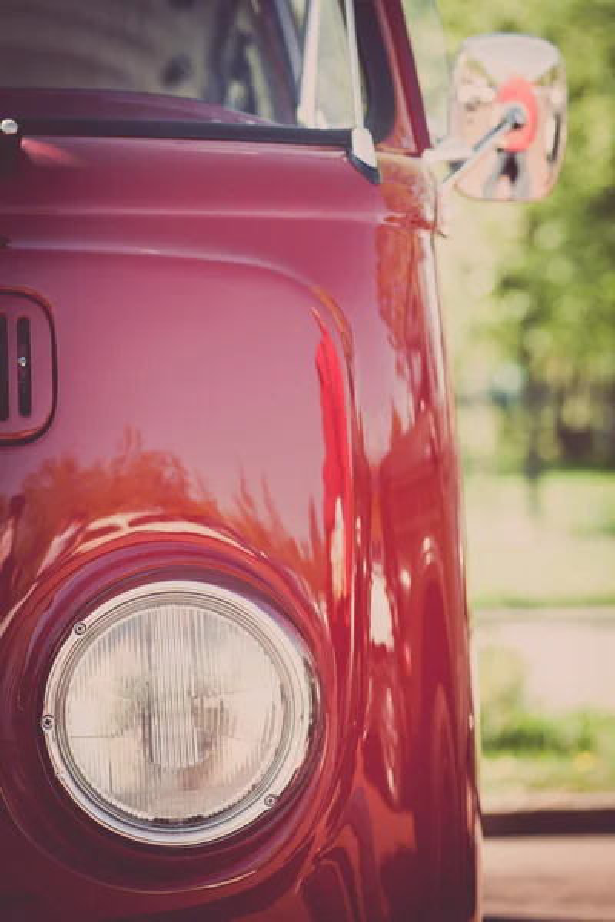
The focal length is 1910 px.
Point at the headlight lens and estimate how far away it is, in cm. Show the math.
Location: (177, 712)
Opposite edges: (54, 764), (306, 659)
Span in the image = sqrt((306 - 54)^2 + (764 - 659)^2) = 273 px
True span: about 19.3 cm
Depth = focal length * true span / span in the image = 1910 * 19.3 / 273 = 135.0 cm
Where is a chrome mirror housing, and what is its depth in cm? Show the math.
Location: (509, 117)
Opposite edges: (508, 200), (509, 36)
Span in the image = sqrt((509 - 508)^2 + (200 - 36)^2) = 164 px
True span: about 15.8 cm
Depth = focal length * true span / span in the image = 1910 * 15.8 / 164 = 184.0 cm
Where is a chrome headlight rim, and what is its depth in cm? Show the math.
Location: (274, 647)
Opposite edges: (46, 752), (314, 675)
Span in the image = sqrt((314 - 46)^2 + (752 - 675)^2) = 279 px
True span: about 19.8 cm
Depth = focal length * true span / span in the image = 1910 * 19.8 / 279 = 135.5 cm
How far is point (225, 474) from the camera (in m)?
1.390
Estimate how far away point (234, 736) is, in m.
1.361
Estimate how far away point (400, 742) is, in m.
1.413
